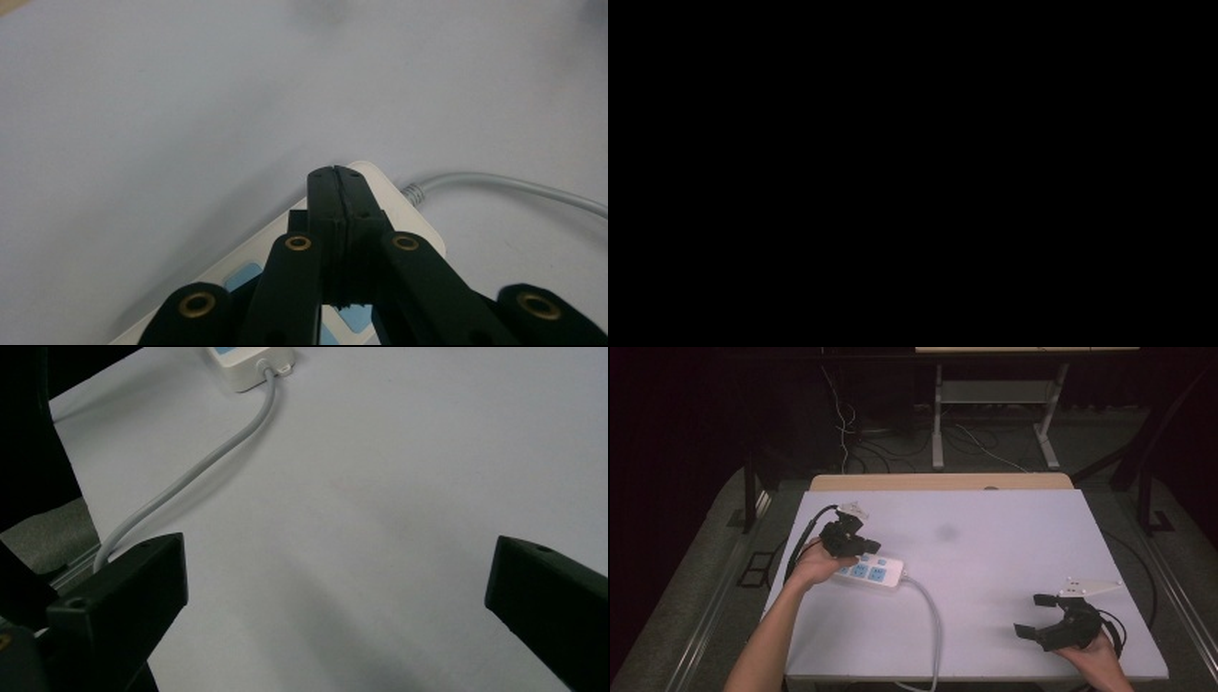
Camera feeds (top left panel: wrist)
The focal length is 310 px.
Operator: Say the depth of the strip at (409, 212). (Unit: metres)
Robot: About 0.165 m from the camera.
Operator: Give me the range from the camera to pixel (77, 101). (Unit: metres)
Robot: Estimated at 0.203 m.
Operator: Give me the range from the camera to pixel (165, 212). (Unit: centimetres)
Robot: Roughly 18.2 cm.
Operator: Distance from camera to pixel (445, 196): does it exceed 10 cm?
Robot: Yes
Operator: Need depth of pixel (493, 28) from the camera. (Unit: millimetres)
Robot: Depth: 267 mm.
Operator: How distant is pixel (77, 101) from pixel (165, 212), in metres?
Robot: approx 0.100 m
